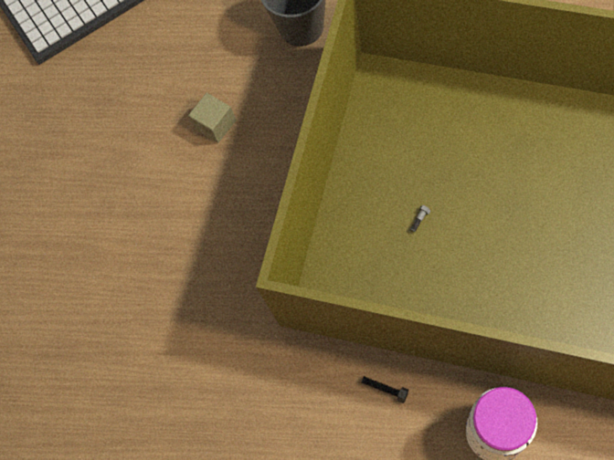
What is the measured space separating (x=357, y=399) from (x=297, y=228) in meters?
0.214

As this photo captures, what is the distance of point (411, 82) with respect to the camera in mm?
1168

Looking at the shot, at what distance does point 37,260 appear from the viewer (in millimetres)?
1147

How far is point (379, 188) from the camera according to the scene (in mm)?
1121

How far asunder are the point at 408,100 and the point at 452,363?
1.160ft

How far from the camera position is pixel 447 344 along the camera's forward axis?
3.108ft

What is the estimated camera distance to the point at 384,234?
3.608ft

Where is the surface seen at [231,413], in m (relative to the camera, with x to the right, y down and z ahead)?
(-0.089, 0.218, 1.048)

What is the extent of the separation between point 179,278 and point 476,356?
1.263ft

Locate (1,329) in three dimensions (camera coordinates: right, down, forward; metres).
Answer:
(-0.381, 0.125, 1.120)

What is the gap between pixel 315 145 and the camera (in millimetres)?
1024

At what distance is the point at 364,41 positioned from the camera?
1164mm

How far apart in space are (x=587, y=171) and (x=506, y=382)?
0.289 meters

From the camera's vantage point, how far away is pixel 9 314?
112.6 cm

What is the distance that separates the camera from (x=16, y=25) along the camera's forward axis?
1.260 meters

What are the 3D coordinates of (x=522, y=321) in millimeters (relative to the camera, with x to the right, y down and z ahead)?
(256, 109, 1041)
